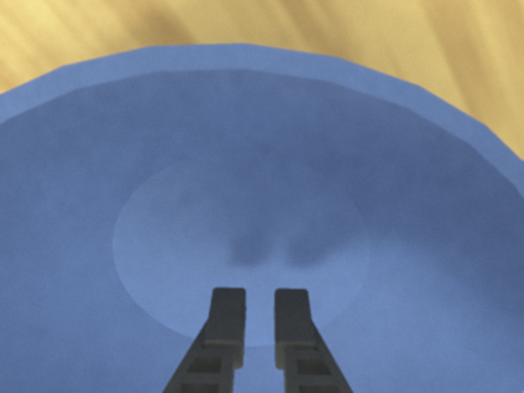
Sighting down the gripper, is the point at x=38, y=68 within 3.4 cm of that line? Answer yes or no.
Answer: no
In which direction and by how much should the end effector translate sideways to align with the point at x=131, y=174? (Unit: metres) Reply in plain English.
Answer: The TCP must translate sideways to align with the point at x=131, y=174, by 0.029 m left.
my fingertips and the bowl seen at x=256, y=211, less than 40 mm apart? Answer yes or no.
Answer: yes
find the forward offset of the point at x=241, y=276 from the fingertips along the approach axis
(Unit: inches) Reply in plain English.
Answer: Along the gripper's pointing direction, the point at x=241, y=276 lies ahead of the fingertips by 0.5 in.
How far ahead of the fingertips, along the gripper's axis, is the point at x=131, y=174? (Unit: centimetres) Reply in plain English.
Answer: Looking down the gripper's axis, the fingertips are behind the point at x=131, y=174 by 0.7 cm.
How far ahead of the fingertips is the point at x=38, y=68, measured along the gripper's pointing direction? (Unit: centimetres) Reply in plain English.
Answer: To be level with the point at x=38, y=68, the gripper must still advance 1.3 cm.
